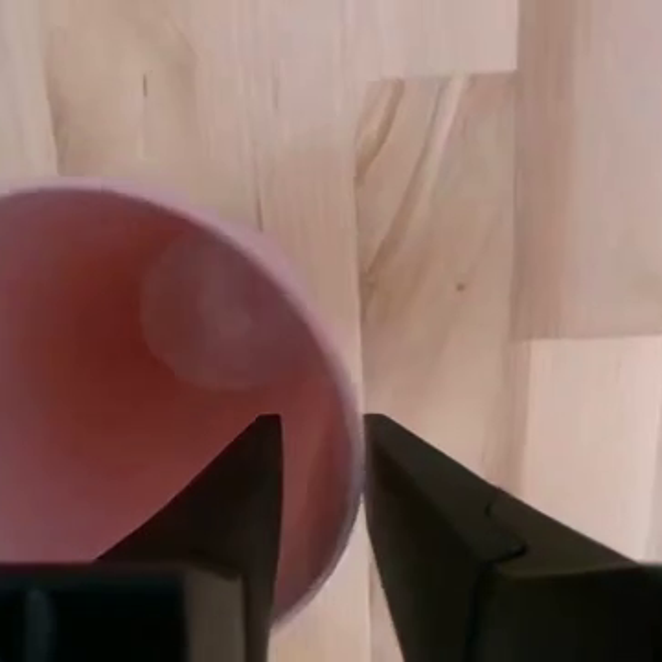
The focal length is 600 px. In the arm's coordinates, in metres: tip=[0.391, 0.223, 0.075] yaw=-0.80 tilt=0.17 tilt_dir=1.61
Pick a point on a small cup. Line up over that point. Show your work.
Small cup: pixel (103, 377)
Where the gripper would land: (341, 334)
Gap right in the image ≈ -0.062 m
Gap up in the image ≈ -0.005 m
Image right, in the arm's axes = (cos(yaw), sin(yaw)) = (cos(-0.80), sin(-0.80)) = (0.697, -0.717)
Image up, in the arm's axes = (-sin(yaw), cos(yaw)) = (0.717, 0.697)
Move = gap right × image right + gap up × image up = -0.062 × (0.697, -0.717) + (-0.005) × (0.717, 0.697) = (-0.047, 0.041) m
Target = tip + move = (0.391, 0.223) + (-0.047, 0.041) = (0.344, 0.264) m
Distance to move = √((-0.047)² + 0.041²) = 0.062 m
Lined up before moving (within 0.02 m)? 0.062 ≥ 0.02, so no
